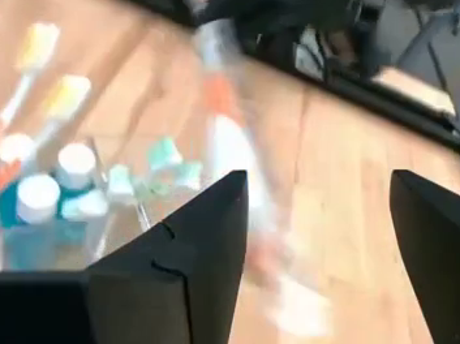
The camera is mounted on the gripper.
How far does the white cap at (x=37, y=202) sit to either side of the jaws?
=> With respect to the gripper tips, the lateral displacement of the white cap at (x=37, y=202) is 15.5cm left.
What forward advance puts the fingertips level with the white cap at (x=37, y=202)?
=> The fingertips would come level with the white cap at (x=37, y=202) after a forward move of 11.8cm.
Do the fingers need to come up or go down in the wrist cam's view to aim at the white cap at (x=37, y=202)?
=> From the wrist cam's viewpoint, getting the tool on the white cap at (x=37, y=202) means going down.
